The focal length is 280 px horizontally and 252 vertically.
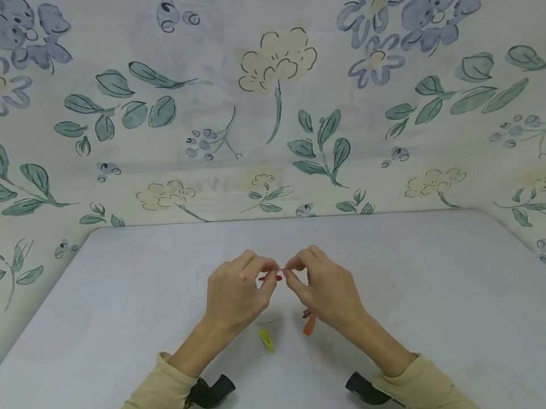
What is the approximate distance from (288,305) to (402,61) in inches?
20.15

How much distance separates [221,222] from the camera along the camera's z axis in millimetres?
718

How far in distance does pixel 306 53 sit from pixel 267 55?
0.063 metres

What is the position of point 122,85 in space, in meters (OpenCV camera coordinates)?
(-0.257, -0.224, 0.457)

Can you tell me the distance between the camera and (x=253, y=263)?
0.378 meters

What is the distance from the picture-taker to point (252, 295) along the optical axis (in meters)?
0.362

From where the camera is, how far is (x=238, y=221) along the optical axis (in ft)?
2.364

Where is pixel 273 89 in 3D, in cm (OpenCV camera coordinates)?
(0.1, -22.4, 48.2)

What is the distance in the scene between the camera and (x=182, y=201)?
64.2 centimetres

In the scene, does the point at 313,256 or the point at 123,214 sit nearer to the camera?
the point at 313,256

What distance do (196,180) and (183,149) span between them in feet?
0.287

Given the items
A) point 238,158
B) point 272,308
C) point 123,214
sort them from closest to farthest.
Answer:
point 272,308 < point 238,158 < point 123,214

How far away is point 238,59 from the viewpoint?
446 millimetres

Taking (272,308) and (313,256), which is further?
(272,308)

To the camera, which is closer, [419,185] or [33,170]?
[33,170]

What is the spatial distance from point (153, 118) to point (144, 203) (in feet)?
0.779

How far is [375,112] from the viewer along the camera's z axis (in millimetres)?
536

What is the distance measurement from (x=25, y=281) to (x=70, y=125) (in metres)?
0.340

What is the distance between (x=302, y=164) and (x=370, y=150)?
5.79 inches

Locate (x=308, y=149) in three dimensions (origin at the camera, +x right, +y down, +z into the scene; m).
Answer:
(0.073, -0.126, 0.573)

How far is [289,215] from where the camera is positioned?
2.321 feet

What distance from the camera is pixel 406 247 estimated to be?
629 mm

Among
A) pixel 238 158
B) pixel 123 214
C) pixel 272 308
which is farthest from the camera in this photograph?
pixel 123 214
